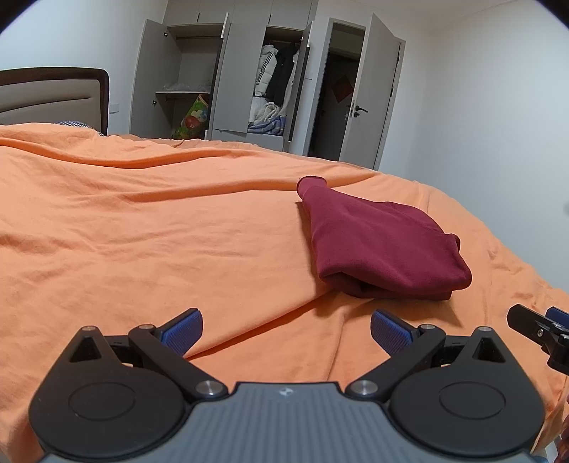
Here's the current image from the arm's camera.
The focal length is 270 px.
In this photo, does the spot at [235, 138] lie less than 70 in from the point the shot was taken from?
No
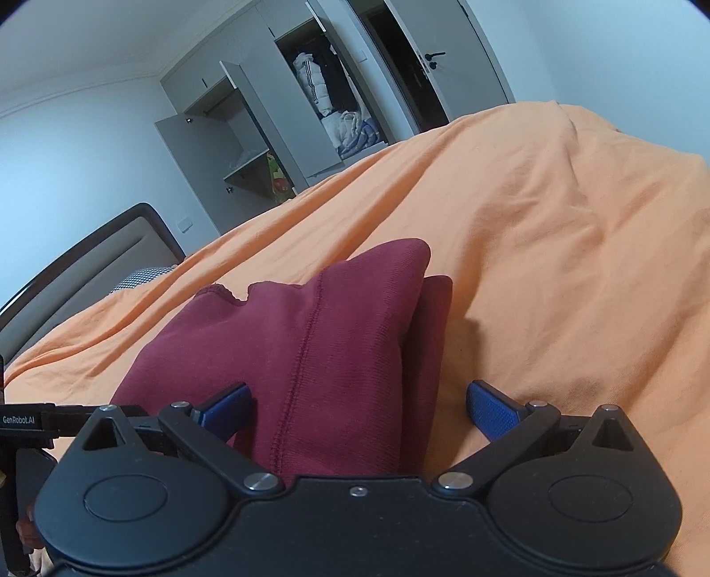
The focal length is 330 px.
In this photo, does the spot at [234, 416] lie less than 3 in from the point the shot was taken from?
No
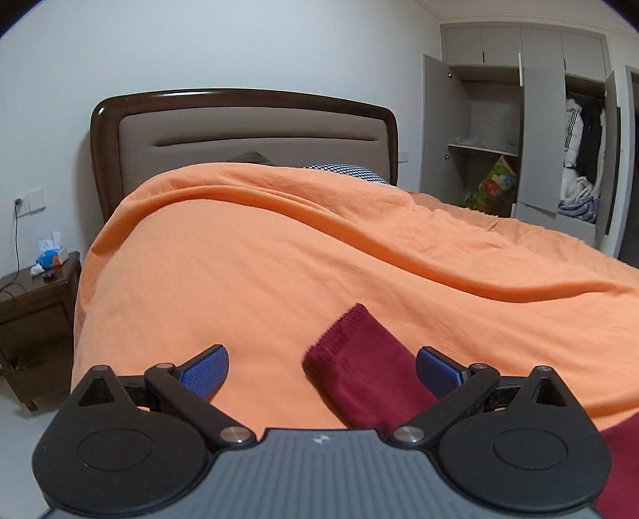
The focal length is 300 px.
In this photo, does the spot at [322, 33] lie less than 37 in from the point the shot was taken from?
No
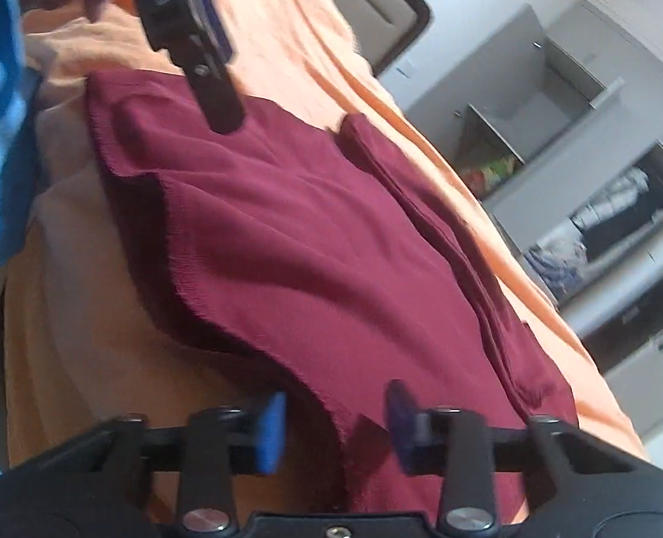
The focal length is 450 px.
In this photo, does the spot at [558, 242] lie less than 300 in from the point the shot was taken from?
Yes
